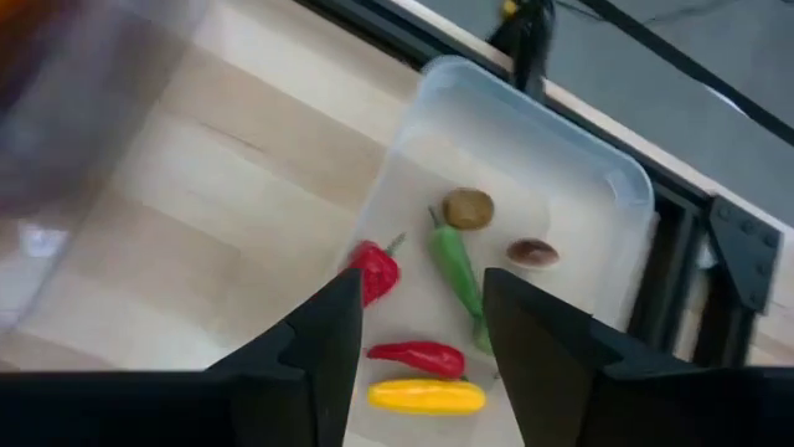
What lateral offset do the fingertips have to make up to be aligned with the shallow bin at 622,174, in cm?
Answer:
Right 10.5 cm
How far ahead, along the approach direction, is the shallow bin at 622,174 from the gripper fingers, in cm?
Answer:
10.4 cm
